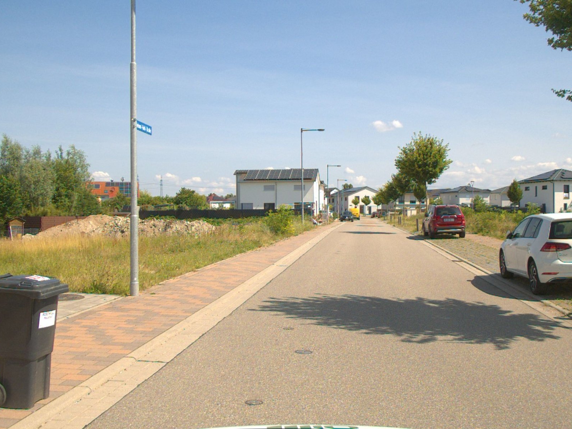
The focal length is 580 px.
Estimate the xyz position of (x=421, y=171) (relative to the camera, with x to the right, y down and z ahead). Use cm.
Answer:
(836, -252, 3570)

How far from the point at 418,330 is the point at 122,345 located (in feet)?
12.4

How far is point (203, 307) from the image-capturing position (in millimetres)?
8940

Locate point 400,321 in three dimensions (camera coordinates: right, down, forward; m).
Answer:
(1.65, 1.46, 8.32)

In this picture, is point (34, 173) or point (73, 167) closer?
point (34, 173)

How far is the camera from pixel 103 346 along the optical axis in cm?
631

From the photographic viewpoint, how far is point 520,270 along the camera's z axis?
12.1 metres

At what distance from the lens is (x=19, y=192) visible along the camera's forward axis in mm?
52165

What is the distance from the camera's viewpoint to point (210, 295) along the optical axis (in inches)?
404

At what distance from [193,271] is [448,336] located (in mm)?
7789

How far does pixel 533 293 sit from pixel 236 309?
583cm

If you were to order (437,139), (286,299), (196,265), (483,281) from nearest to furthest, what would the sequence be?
(286,299) < (483,281) < (196,265) < (437,139)

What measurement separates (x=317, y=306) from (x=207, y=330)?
251 cm

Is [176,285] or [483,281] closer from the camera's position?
[176,285]

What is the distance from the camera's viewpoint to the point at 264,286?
11.7 m

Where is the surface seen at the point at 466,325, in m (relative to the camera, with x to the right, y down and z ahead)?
(2.48, 1.46, 7.98)

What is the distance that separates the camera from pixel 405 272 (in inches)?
576

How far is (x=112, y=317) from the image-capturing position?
799cm

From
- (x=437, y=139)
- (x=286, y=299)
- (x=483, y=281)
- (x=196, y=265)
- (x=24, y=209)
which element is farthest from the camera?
(x=24, y=209)

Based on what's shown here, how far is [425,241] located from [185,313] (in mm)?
21298

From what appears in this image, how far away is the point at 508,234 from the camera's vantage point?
1283 centimetres

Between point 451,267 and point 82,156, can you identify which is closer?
point 451,267

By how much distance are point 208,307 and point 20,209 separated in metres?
50.1
